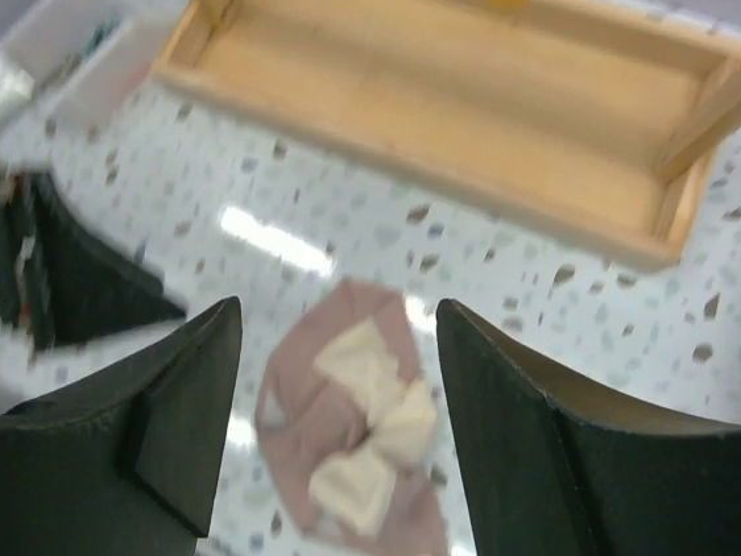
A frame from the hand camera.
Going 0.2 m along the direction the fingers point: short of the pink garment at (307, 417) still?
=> no
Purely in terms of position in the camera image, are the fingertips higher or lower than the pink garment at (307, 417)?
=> higher
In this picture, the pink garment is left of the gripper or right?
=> left
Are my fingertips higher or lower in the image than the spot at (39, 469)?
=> higher
